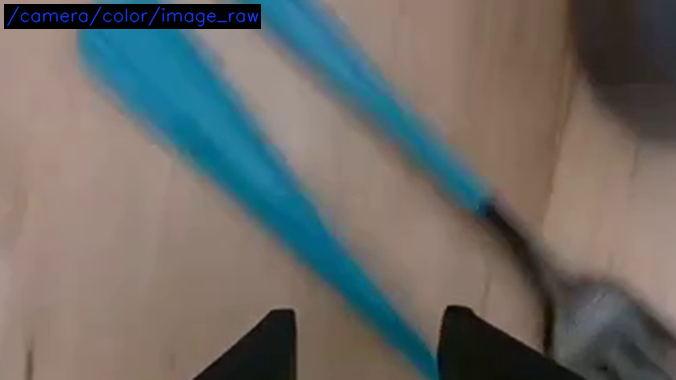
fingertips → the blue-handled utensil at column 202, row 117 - 0.048 metres
